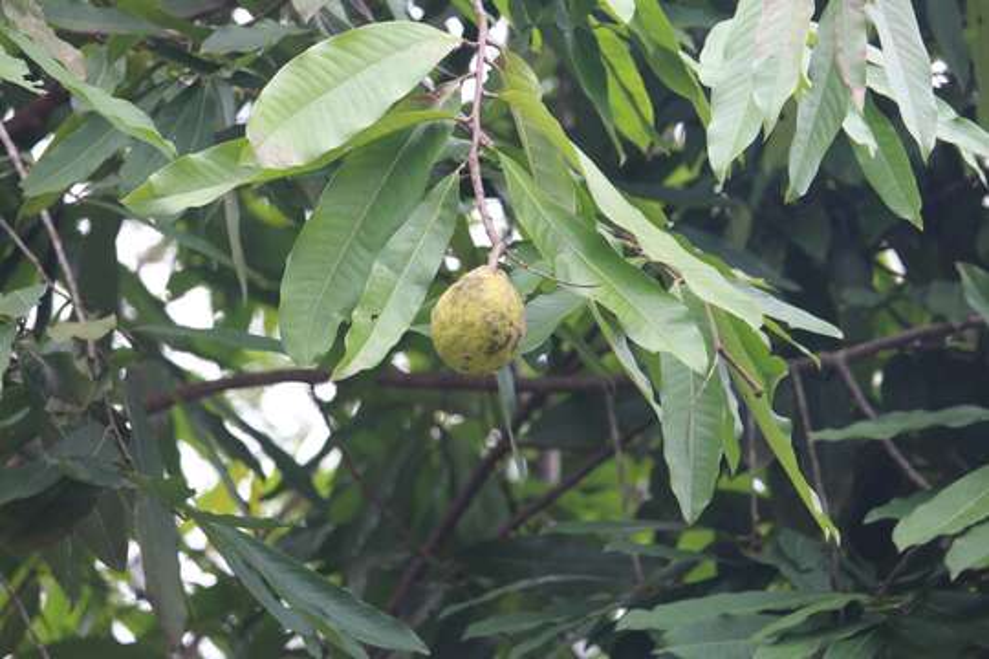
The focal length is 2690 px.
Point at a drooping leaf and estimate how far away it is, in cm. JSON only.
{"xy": [154, 520], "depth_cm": 198.8}
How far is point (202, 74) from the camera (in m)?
2.046
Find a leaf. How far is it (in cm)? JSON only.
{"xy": [240, 169], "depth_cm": 156.9}
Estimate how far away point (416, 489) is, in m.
2.838
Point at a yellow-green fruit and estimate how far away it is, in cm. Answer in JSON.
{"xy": [478, 323], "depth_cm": 150.3}
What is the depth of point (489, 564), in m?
2.537
